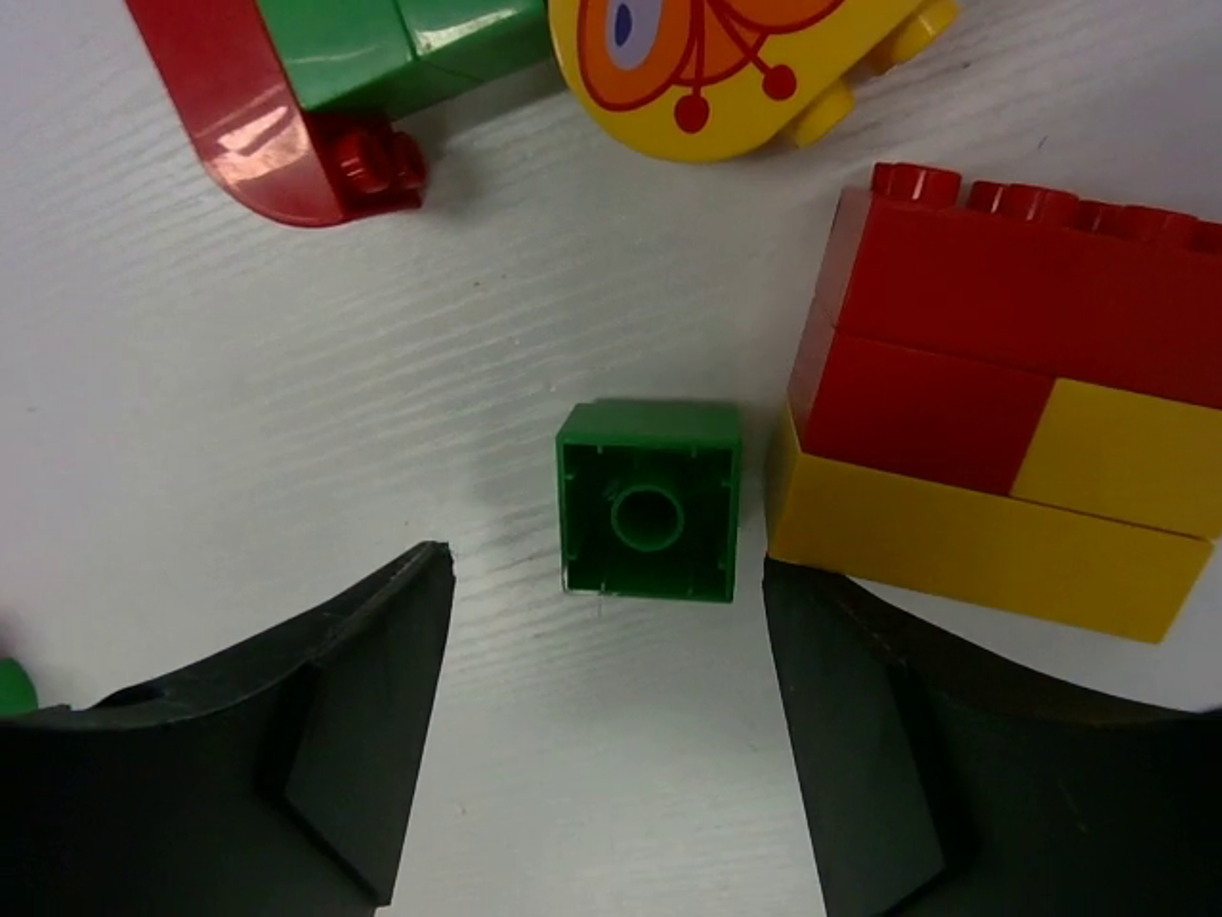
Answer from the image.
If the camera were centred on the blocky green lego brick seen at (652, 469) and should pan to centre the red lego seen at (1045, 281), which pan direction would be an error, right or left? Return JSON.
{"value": "left"}

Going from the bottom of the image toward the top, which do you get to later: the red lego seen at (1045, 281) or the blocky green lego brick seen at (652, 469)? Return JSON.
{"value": "the red lego"}

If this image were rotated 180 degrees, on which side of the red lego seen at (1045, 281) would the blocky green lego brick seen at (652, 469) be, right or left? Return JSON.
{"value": "right"}

